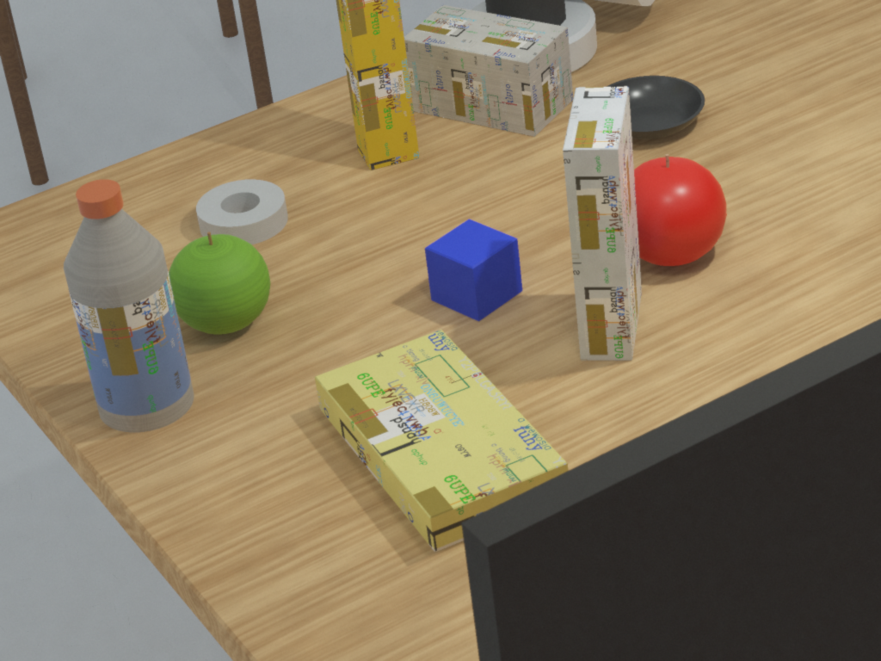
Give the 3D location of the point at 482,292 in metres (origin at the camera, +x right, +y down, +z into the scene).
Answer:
(0.031, -0.028, 1.585)

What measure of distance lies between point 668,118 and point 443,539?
1.827ft

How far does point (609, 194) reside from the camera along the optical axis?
1457mm

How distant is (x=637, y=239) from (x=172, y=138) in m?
2.079

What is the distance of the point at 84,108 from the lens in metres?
3.675

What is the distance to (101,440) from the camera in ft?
5.000

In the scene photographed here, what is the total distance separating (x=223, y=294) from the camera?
1.573m

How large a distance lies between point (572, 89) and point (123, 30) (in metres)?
2.193

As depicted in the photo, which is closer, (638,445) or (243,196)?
(638,445)

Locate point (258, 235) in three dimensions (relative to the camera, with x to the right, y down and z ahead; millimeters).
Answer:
(-145, -76, 1715)

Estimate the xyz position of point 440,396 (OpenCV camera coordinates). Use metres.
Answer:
(0.000, 0.045, 1.474)

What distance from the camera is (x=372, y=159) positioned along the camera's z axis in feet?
5.865

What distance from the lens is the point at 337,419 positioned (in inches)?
58.74

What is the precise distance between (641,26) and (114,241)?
2.219 ft

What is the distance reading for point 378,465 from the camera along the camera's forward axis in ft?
4.711

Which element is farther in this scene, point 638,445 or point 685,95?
point 685,95

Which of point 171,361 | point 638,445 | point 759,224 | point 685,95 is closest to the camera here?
point 638,445

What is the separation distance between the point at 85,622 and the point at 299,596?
128.3 centimetres

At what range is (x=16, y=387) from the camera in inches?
63.28

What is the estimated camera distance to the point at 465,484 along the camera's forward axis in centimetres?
139.3

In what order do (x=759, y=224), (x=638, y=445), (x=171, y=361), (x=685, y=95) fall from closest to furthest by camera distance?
(x=638, y=445) → (x=171, y=361) → (x=759, y=224) → (x=685, y=95)

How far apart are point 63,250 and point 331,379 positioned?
345 millimetres

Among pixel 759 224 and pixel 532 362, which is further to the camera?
pixel 759 224
